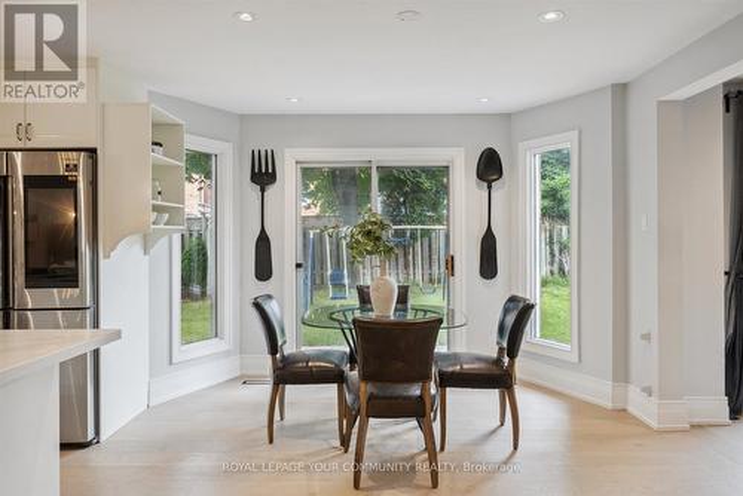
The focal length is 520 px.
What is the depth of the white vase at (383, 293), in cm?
340.8
